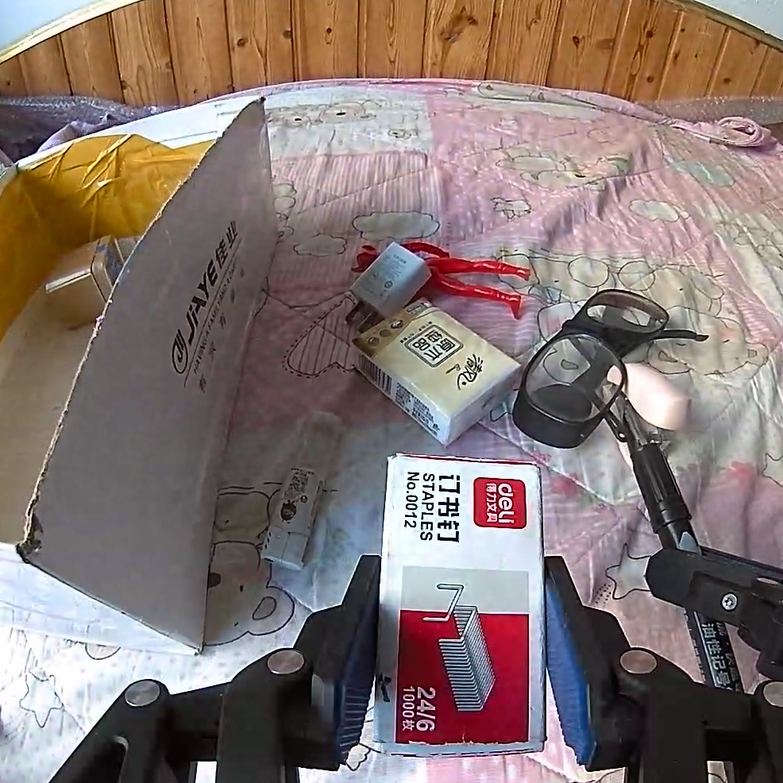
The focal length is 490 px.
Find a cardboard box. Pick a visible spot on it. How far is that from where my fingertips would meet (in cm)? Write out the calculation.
Where the fingertips would meet: pixel (458, 570), depth: about 13.1 cm
Cardboard box: pixel (462, 541), depth: about 11.1 cm
Ahead = object depth - fingertip depth = 11.1 - 13.1 = -2.0 cm
Right of the fingertips: about 0.1 cm
Down from the fingertips: about -1.2 cm
Distance = sqrt(ahead^2 + right^2 + down^2) = sqrt((-2.0)^2 + 0.1^2 + (-1.2)^2) = 2.3 cm
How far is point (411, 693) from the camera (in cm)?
9.4
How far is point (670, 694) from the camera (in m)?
0.069
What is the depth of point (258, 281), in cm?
28.9
